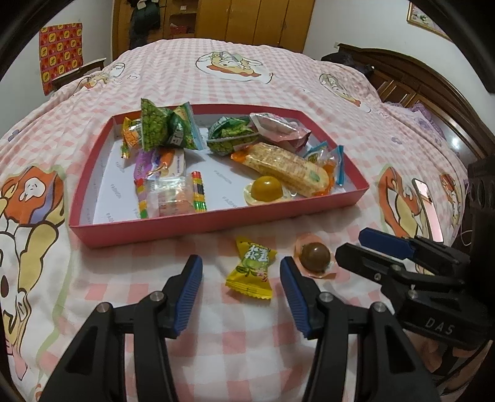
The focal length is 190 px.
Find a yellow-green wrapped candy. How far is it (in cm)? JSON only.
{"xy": [251, 267], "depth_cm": 12.0}
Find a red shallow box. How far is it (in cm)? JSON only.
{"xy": [197, 227], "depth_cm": 13.2}
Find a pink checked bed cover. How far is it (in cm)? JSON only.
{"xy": [248, 340], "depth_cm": 10.4}
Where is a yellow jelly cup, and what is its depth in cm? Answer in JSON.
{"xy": [265, 188], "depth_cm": 16.4}
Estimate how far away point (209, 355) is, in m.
0.09
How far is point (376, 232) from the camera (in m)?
0.14
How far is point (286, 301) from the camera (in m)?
0.12
